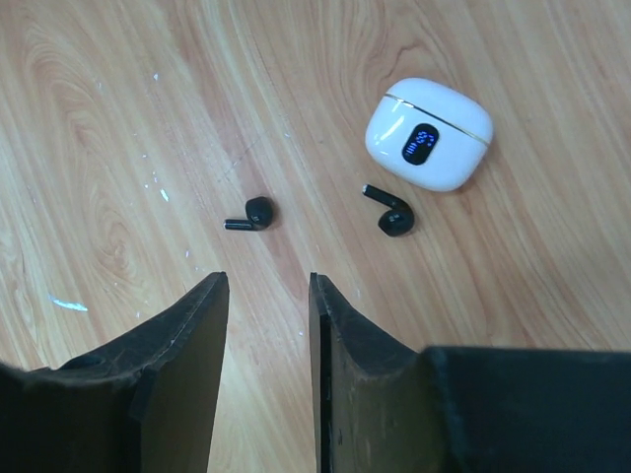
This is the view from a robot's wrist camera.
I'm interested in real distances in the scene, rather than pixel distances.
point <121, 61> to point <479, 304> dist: 0.247 m.
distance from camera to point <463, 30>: 0.210 m.
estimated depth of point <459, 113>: 0.193 m.
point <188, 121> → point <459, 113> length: 0.147 m.
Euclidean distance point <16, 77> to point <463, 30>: 0.276 m.
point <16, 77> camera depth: 0.263 m.
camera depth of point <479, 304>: 0.222 m.
